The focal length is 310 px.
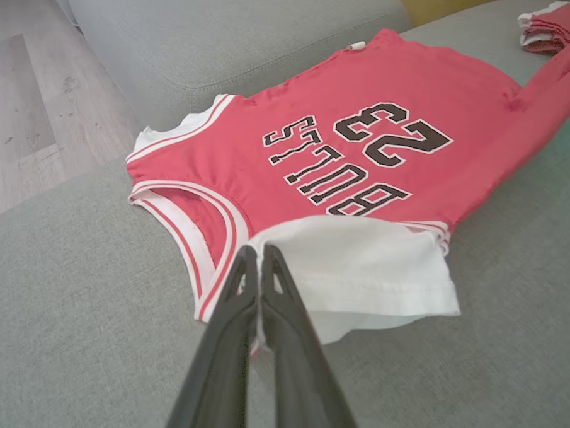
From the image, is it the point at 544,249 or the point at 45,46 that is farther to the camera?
the point at 45,46

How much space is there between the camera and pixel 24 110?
42.83 inches

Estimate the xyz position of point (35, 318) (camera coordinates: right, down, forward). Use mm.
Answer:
(-202, 84, 224)

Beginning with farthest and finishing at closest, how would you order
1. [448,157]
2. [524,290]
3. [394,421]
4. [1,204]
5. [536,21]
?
[1,204] > [536,21] > [448,157] > [524,290] > [394,421]

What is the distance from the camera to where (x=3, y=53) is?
1422mm

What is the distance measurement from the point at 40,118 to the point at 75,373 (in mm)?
1221

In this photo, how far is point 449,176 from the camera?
0.928 ft

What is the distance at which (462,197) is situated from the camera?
0.231 metres

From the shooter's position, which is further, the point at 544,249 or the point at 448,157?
the point at 448,157

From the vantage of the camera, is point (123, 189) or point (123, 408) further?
point (123, 189)

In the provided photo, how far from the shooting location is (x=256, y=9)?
1.964 ft

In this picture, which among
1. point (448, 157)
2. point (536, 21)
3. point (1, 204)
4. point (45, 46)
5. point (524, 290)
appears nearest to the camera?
point (524, 290)

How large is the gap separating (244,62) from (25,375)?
1.675ft

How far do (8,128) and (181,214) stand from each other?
1208mm

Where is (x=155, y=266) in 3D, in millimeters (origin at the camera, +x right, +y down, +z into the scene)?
(-108, 44, 245)

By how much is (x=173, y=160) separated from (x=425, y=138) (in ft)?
0.837

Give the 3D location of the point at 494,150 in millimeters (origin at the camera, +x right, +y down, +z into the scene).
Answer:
(167, -50, 259)

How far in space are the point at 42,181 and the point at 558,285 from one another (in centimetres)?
111.6

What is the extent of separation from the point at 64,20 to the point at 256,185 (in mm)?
2077

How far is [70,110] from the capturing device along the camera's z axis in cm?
106.9

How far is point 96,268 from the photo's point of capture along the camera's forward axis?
0.248 metres

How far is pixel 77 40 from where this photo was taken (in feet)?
4.733

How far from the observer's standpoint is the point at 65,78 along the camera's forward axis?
3.983 feet
